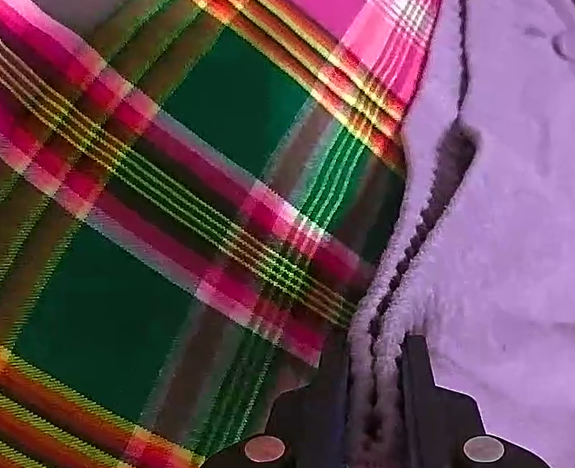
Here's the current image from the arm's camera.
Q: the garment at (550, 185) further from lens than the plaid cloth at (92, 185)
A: Yep
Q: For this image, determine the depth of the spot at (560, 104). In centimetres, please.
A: 23.6 cm
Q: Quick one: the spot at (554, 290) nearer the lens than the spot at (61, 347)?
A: Nope
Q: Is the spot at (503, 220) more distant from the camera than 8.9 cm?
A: Yep
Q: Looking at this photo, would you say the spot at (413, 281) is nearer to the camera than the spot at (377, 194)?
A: Yep
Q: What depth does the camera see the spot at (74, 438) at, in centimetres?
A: 11.0 cm
